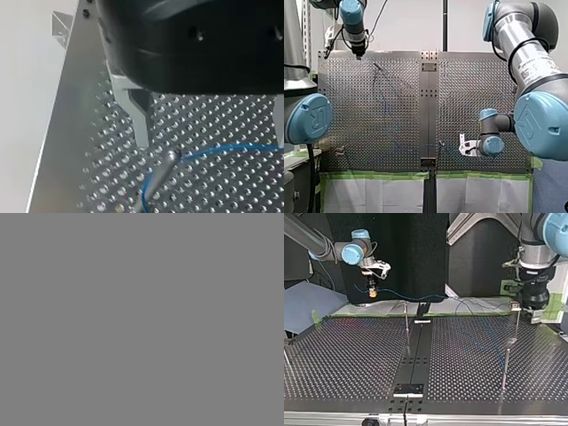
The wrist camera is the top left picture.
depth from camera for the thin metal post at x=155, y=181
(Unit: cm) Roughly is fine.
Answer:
around 32 cm
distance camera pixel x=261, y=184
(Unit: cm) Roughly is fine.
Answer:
around 46 cm
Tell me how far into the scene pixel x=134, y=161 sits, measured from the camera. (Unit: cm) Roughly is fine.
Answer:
around 44 cm
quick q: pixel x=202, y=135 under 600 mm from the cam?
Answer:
yep
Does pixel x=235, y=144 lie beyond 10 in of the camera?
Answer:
yep
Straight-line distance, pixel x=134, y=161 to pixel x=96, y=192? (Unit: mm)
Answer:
around 58 mm
